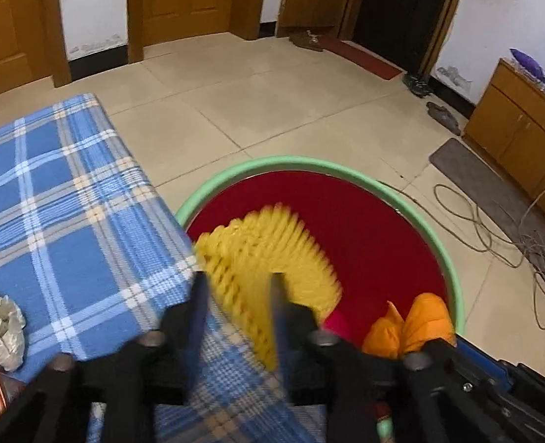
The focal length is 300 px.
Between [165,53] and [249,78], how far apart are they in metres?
0.591

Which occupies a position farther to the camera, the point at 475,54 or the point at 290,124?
the point at 475,54

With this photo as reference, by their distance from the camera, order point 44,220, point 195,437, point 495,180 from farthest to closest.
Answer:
point 495,180 > point 44,220 > point 195,437

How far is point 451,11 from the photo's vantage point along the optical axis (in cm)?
152.7

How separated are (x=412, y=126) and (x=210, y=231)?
5.299ft

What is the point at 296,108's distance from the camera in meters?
1.378

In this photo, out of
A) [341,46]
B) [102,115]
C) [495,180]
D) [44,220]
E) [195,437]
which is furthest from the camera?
[341,46]

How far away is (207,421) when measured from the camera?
124 mm

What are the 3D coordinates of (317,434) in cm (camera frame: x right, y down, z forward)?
(2.6, 11.1, 12.8)

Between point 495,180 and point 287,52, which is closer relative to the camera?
point 495,180

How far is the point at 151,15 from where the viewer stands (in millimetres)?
1454

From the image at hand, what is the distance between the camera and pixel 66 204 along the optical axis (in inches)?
7.14

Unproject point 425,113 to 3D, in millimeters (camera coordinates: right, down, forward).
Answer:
(1004, -672, 1694)

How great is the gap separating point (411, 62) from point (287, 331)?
8.764ft

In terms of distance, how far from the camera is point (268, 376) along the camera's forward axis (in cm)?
14.5

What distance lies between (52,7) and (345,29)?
235.1 centimetres

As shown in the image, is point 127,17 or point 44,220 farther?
point 127,17

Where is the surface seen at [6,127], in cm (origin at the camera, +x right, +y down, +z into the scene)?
(-27.9, -9.6, 21.6)

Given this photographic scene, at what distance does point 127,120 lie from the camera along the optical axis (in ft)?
3.640

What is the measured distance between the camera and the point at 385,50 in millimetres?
2216

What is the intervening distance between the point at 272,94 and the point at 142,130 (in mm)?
681

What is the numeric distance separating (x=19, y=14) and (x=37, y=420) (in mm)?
1835

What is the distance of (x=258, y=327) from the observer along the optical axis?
0.131 meters
